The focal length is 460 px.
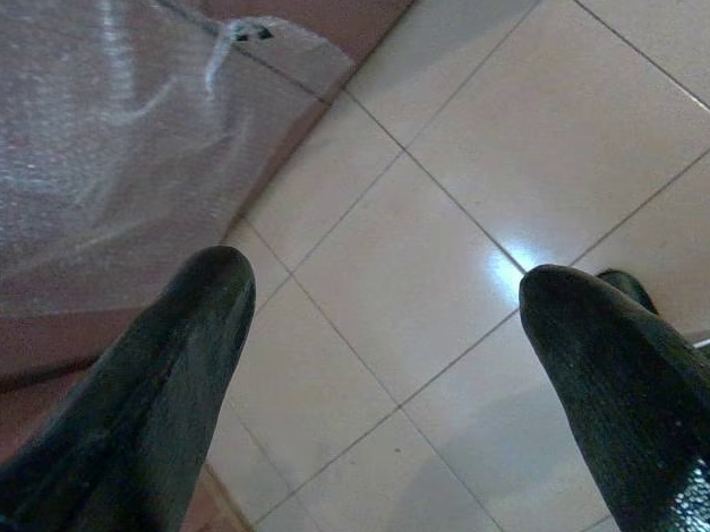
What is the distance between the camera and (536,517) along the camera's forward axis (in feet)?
2.226

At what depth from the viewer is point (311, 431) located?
828 mm

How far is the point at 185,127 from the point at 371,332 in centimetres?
44.5

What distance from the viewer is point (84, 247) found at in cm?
48.6

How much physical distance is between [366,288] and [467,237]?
18.6 centimetres

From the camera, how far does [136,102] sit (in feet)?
1.271

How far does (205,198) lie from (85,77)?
25.4 centimetres

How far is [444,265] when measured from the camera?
703mm

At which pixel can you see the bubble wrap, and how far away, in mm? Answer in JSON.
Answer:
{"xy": [99, 129], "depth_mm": 381}

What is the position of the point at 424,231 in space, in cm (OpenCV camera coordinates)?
(10.6, -5.3, 71.0)

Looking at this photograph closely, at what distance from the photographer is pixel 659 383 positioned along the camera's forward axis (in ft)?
0.206

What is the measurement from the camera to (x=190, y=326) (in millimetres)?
72

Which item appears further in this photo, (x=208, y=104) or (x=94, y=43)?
(x=208, y=104)

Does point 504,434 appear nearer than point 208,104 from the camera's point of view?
No

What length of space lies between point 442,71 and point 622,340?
26.44 inches

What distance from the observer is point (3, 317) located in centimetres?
49.2

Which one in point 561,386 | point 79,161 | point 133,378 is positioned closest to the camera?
point 133,378

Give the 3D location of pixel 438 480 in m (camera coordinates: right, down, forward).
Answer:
(0.135, 0.346, 0.739)
